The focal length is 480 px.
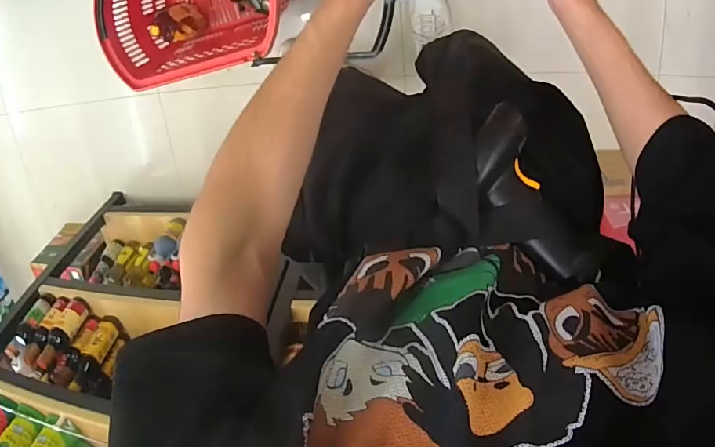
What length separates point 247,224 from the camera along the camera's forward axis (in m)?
0.346

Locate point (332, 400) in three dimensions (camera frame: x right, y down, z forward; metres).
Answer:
(-0.015, 0.099, 0.258)

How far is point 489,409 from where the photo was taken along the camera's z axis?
0.775ft

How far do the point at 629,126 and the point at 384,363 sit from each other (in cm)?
29.4

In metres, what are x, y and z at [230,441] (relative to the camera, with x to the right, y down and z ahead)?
(-0.070, 0.121, 0.241)

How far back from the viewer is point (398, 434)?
0.234 meters

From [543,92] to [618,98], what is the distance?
0.138 meters

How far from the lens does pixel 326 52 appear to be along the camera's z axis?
36.7 centimetres

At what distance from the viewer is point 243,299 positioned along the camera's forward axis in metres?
0.331

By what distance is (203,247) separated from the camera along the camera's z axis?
0.335m

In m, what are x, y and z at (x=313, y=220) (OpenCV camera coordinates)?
(-0.047, -0.002, 0.511)

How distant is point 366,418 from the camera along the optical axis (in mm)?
244

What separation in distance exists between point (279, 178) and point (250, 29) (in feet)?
2.864

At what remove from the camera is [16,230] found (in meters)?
1.706

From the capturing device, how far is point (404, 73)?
1.250m

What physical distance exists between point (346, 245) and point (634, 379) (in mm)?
290
